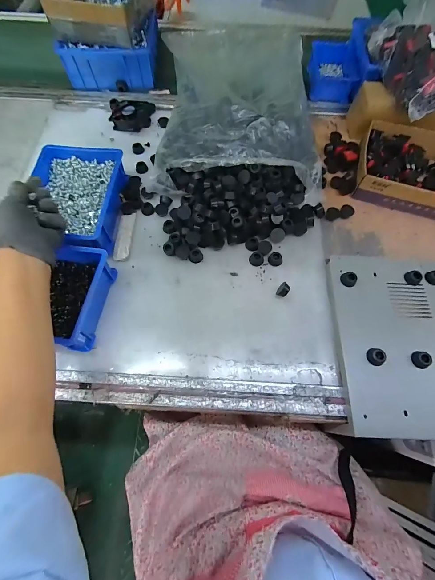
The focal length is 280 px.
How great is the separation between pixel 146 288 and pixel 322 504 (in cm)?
40.7

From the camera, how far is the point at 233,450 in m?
0.450

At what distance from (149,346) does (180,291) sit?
0.100 metres

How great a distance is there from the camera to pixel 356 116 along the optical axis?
57.4cm

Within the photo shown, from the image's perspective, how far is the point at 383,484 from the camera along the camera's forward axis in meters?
0.748

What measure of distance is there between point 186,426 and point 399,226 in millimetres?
523

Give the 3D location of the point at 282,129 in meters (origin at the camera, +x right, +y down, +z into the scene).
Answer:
(0.117, -0.288, 0.492)

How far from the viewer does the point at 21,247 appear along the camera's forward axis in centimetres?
32.3

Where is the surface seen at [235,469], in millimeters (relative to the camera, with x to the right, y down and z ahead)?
(28, 282, 438)

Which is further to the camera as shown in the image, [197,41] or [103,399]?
[197,41]

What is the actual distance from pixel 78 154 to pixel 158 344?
383mm

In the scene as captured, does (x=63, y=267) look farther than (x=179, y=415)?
No

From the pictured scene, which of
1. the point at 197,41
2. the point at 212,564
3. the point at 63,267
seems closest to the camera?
the point at 212,564

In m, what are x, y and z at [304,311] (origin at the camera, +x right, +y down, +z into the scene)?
(0.140, 0.034, 0.448)

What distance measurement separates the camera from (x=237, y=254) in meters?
0.485

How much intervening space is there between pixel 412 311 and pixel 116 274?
0.482 meters

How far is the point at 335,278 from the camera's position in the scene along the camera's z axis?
45.2 centimetres

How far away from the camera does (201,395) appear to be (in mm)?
393

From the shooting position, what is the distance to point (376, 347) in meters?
0.411

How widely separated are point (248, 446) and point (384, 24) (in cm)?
88.6

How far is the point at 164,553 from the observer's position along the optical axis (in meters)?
0.390

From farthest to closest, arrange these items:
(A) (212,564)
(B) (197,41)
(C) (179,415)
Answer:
(B) (197,41) > (C) (179,415) > (A) (212,564)

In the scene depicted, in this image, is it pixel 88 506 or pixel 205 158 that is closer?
pixel 205 158
